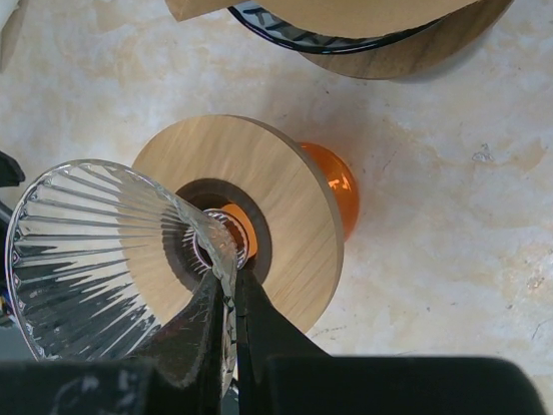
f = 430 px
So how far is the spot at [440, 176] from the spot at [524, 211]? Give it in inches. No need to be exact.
2
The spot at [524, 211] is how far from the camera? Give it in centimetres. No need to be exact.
28
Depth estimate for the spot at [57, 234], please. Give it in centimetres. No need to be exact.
16
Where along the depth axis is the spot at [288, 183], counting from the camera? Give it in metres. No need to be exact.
0.19
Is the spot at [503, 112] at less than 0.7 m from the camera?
Yes.
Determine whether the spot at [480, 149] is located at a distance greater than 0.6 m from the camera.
No.
